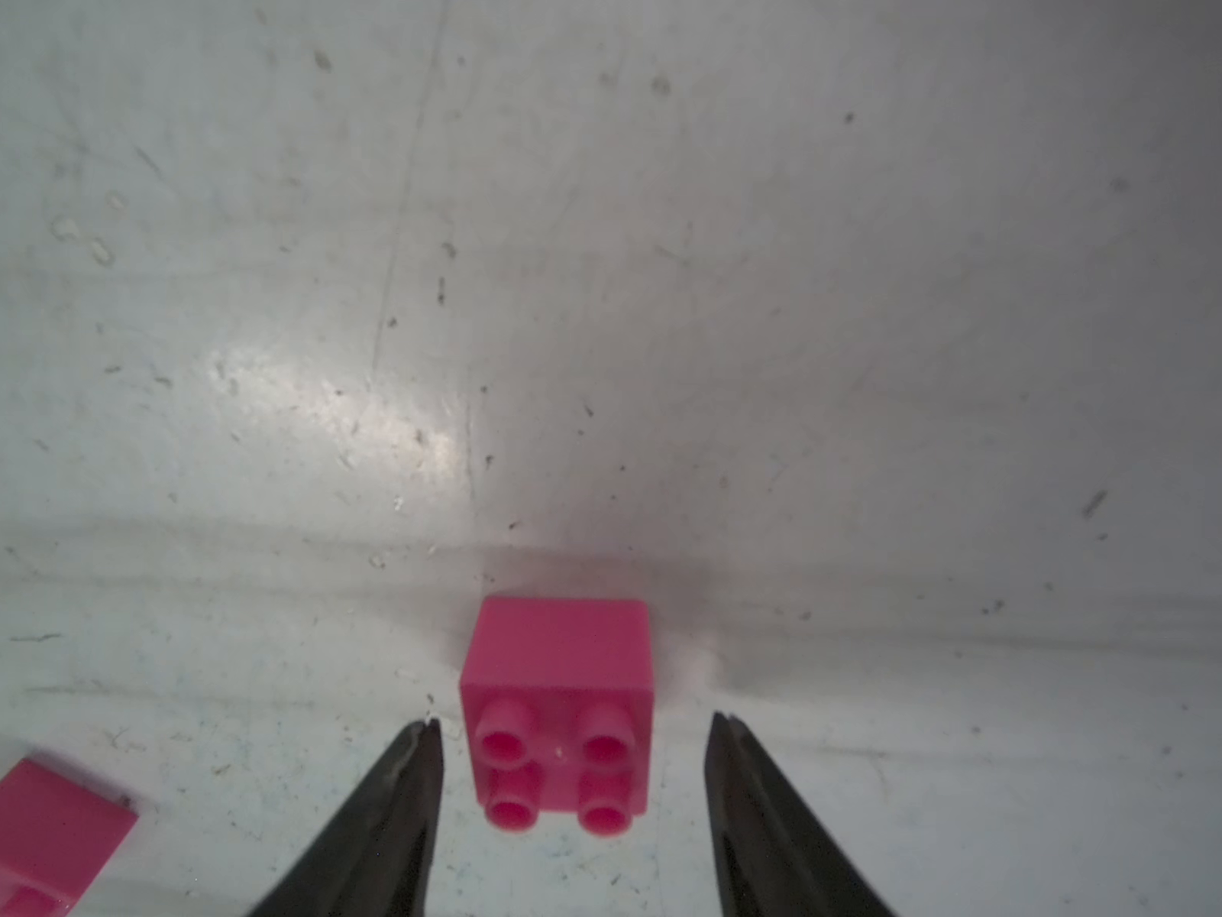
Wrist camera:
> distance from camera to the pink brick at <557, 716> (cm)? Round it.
Somewhere near 8 cm.
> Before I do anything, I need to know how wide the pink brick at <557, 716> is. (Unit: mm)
Probably around 30 mm.
